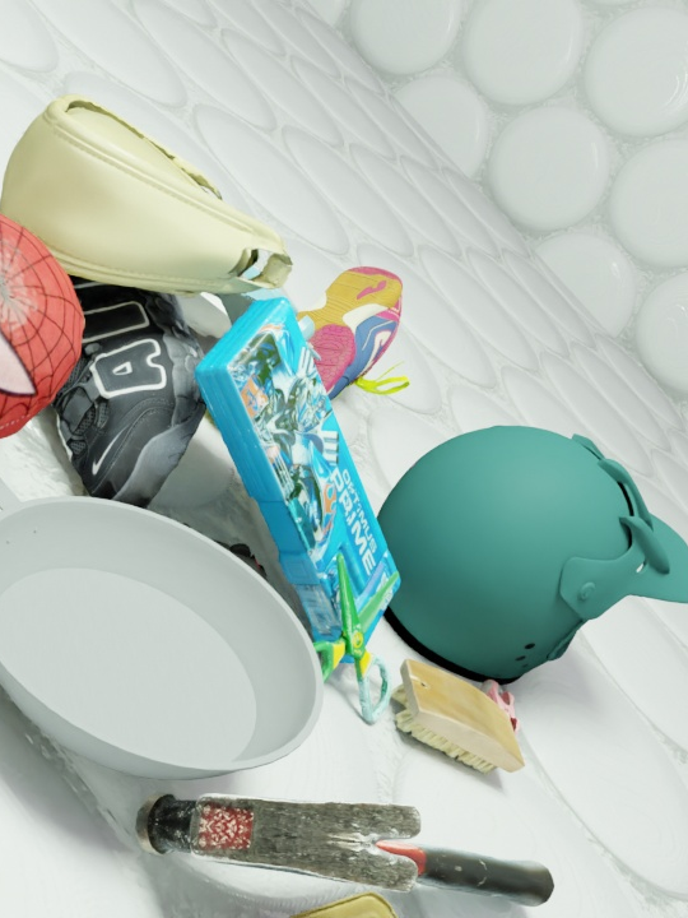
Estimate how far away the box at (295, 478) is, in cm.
81.0
